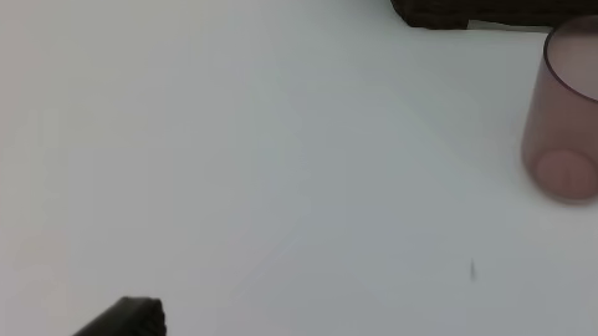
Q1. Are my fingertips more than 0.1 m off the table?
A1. yes

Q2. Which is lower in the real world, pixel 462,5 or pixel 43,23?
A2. pixel 43,23

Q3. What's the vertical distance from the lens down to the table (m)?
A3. 0.361

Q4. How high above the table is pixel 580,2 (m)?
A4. 0.034

